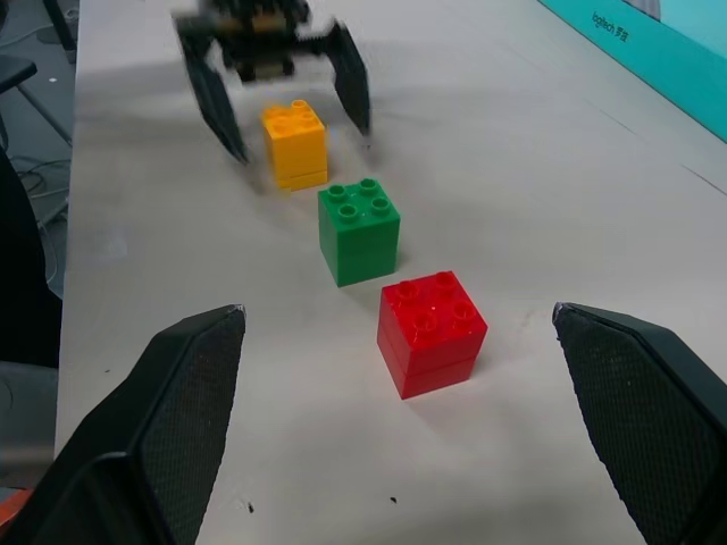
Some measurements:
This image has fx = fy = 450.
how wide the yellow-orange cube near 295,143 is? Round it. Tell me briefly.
Roughly 3 centimeters.
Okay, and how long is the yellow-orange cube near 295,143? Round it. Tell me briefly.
around 5 centimeters
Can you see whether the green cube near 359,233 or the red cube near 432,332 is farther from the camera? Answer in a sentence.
The farther one is the green cube.
